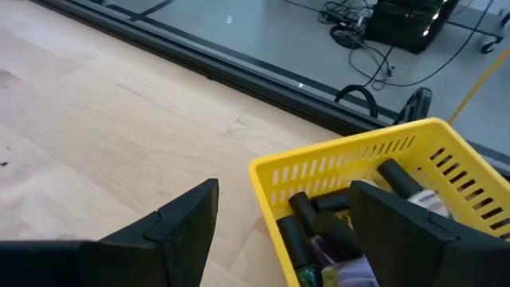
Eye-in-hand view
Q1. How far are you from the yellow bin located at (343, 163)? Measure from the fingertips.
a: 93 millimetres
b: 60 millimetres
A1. a

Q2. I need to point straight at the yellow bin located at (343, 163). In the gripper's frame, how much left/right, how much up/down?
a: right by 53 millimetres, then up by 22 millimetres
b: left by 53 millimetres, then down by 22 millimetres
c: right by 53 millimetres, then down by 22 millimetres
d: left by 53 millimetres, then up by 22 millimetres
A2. c

